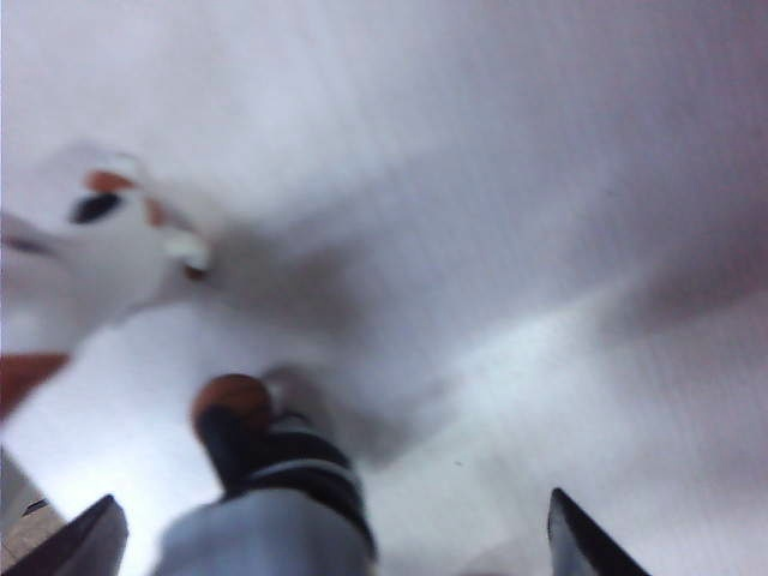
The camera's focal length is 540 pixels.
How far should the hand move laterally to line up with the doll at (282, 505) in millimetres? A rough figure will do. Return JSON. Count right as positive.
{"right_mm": -6}
